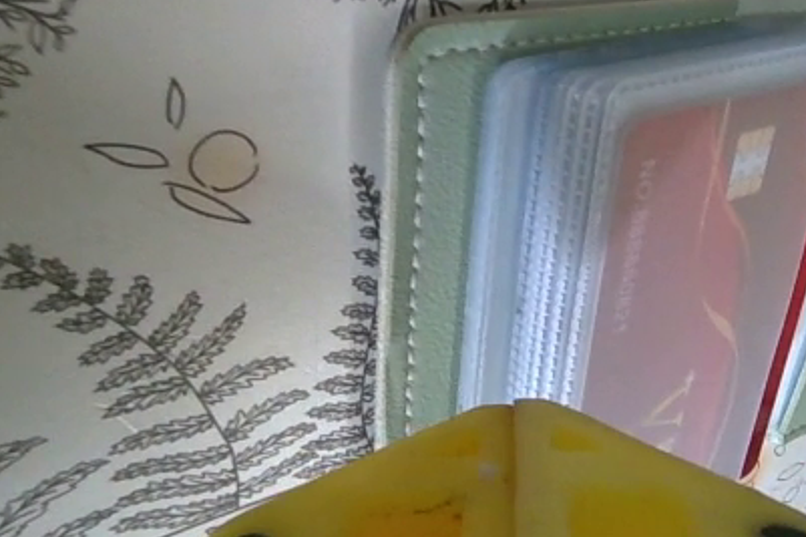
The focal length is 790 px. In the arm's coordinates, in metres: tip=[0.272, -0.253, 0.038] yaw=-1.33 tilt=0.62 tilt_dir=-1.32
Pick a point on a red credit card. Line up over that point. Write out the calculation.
Red credit card: pixel (720, 180)
Spot straight below the gripper: (419, 343)
Gap right in the image ≈ 0.041 m
Gap up in the image ≈ 0.020 m
Image right, in the arm's axes = (cos(yaw), sin(yaw)) = (cos(-1.33), sin(-1.33)) = (0.238, -0.971)
Image up, in the arm's axes = (-sin(yaw), cos(yaw)) = (0.971, 0.238)
Move = gap right × image right + gap up × image up = 0.041 × (0.238, -0.971) + 0.020 × (0.971, 0.238) = (0.029, -0.035) m
New position = tip + move = (0.272, -0.253) + (0.029, -0.035) = (0.301, -0.288) m
Distance to move = √(0.029² + (-0.035)²) = 0.045 m
Lined up already (within 0.02 m)? 0.045 ≥ 0.02, so no
